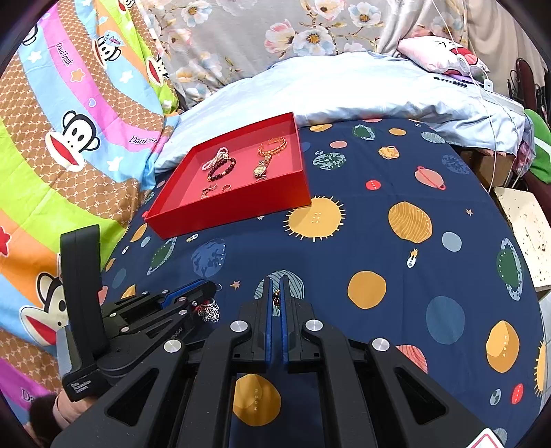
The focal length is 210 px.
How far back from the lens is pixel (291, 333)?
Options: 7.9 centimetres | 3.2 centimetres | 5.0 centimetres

7.9 centimetres

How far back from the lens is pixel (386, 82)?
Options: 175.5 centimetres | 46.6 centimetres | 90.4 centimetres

46.6 centimetres

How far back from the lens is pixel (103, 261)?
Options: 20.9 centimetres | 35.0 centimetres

35.0 centimetres

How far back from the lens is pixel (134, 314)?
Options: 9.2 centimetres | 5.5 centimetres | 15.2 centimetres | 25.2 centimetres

15.2 centimetres

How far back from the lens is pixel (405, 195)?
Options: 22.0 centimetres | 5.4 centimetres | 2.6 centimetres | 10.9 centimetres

22.0 centimetres

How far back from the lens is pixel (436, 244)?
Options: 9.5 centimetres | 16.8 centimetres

16.8 centimetres

